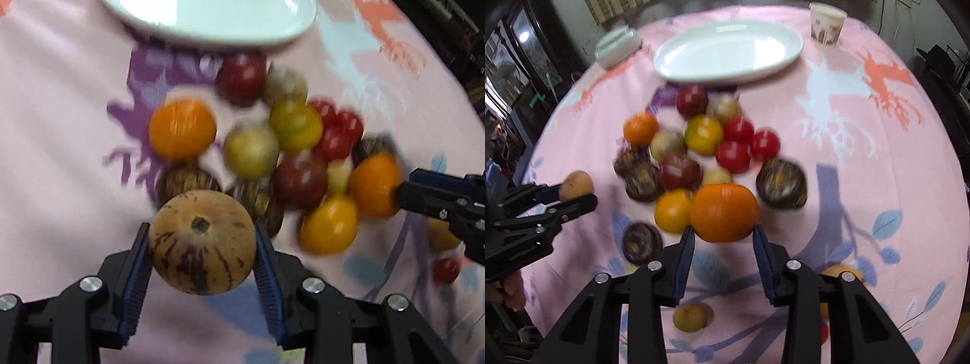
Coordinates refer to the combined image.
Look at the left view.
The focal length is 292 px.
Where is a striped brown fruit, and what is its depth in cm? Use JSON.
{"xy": [202, 241], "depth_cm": 9.7}
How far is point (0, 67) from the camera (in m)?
0.212
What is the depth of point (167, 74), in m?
0.234
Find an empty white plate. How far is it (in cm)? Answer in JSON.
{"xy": [290, 12], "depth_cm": 31.2}
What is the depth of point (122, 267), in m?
0.090
